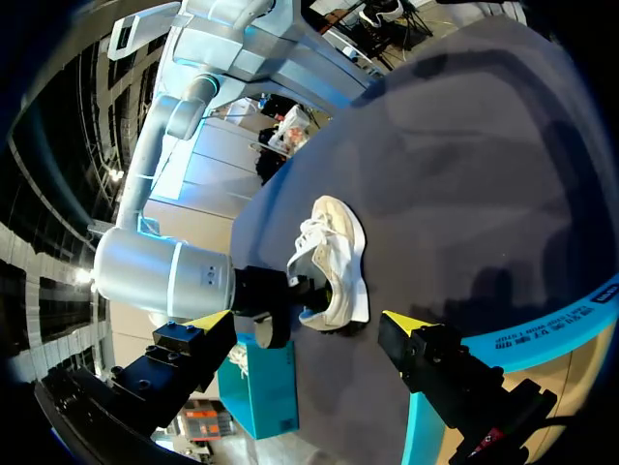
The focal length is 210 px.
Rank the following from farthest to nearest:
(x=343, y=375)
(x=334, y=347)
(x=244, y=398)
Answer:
(x=244, y=398), (x=334, y=347), (x=343, y=375)

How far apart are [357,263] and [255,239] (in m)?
0.575

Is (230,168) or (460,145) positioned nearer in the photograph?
(460,145)

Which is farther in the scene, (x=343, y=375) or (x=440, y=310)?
(x=343, y=375)

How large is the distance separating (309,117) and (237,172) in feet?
4.026

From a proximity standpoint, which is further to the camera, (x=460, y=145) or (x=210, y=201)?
(x=210, y=201)

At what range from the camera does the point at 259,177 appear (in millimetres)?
2811

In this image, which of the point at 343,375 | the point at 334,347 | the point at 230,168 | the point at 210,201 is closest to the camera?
the point at 343,375

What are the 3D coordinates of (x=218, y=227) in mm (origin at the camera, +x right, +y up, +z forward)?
(-1062, 122, 2268)

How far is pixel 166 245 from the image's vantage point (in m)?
0.203

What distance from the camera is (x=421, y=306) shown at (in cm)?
27.7

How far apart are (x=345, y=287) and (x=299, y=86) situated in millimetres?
829

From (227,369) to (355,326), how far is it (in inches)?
24.69

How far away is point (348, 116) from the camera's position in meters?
0.515

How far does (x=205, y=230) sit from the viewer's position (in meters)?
2.172

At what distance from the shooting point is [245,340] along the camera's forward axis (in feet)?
1.639

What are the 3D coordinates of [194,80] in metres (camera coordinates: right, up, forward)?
(-0.418, 0.581, 0.504)

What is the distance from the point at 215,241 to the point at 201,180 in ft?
2.608

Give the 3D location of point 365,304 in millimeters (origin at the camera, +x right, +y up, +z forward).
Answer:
(106, -124, 353)

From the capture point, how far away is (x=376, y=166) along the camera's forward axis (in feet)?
1.338

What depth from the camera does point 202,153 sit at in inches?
89.83

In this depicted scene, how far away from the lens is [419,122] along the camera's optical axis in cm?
32.6

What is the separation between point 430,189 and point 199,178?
256.8 cm
